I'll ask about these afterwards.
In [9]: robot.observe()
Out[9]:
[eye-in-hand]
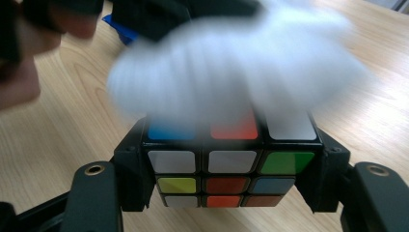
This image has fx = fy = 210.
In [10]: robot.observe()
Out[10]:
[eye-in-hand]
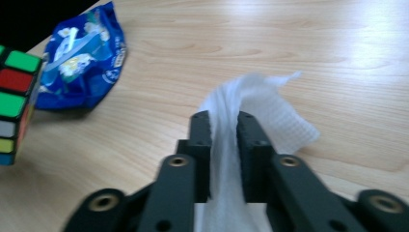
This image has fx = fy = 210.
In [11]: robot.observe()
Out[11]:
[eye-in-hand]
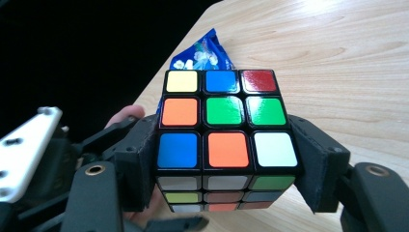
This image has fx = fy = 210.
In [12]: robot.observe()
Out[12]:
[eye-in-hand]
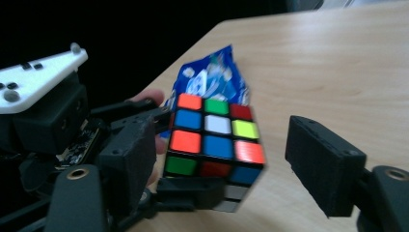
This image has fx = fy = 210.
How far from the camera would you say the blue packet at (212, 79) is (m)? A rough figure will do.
0.35 m

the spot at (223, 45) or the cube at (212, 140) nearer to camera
The cube at (212, 140)

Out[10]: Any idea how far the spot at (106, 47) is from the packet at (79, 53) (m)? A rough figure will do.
0.05 m

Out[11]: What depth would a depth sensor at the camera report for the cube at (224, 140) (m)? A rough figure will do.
0.09 m

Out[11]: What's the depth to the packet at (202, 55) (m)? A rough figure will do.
0.38 m

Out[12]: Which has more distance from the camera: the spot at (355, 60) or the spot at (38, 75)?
The spot at (355, 60)

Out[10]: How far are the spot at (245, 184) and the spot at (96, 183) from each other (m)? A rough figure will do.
0.16 m

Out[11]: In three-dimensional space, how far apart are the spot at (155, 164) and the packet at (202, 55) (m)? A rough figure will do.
0.32 m

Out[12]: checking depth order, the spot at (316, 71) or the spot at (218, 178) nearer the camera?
The spot at (218, 178)

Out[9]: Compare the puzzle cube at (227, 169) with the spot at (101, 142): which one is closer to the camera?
The puzzle cube at (227, 169)

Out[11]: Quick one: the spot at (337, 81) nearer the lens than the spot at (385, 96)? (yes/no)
No

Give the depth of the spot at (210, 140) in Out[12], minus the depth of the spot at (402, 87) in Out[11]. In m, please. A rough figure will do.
-0.06 m

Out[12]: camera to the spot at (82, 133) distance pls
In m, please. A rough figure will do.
0.15 m

